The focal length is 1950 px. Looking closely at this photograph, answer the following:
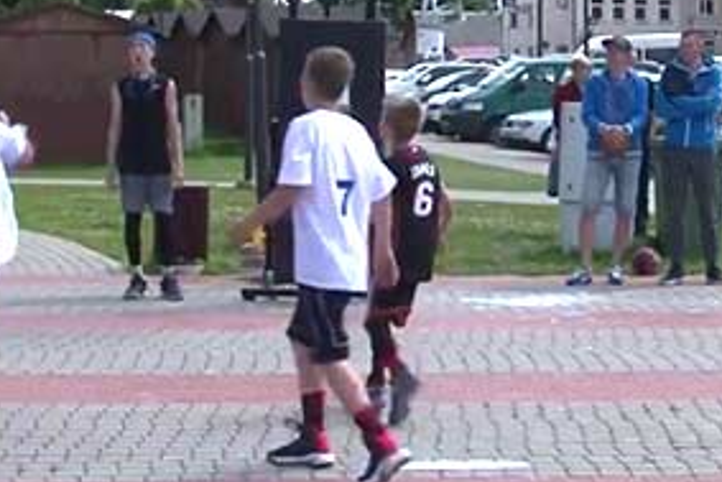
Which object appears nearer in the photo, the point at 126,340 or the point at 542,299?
the point at 126,340

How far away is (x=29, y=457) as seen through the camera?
26.6 ft

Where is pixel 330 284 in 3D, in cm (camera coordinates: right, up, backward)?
(-12, -17, -755)

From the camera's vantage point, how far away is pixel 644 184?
1616 centimetres

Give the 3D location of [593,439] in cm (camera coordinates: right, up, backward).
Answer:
(103, -88, -863)

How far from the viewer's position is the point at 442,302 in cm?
1355

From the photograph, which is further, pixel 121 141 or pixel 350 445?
pixel 121 141

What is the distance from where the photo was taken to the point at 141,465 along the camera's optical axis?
26.3 ft

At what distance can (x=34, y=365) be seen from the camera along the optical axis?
10493 millimetres

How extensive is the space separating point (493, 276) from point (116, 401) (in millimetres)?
6399

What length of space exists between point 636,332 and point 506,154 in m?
27.0

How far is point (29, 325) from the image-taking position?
12148 millimetres

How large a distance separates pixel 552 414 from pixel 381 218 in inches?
72.1

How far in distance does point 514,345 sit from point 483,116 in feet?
106

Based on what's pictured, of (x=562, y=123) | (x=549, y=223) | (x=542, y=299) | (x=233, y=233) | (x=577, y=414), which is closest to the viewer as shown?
(x=233, y=233)

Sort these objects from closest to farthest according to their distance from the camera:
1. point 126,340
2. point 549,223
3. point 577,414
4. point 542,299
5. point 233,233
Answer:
point 233,233
point 577,414
point 126,340
point 542,299
point 549,223

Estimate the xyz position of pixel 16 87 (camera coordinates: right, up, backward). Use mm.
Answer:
(-5758, 2560, -32520)

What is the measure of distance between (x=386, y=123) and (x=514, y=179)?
20.7m

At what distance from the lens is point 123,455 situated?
820 centimetres

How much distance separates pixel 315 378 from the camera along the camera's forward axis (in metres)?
7.82

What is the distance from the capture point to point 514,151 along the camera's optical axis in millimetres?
39875

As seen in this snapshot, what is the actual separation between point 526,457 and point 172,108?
5.44 meters

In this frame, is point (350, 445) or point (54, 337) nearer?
point (350, 445)
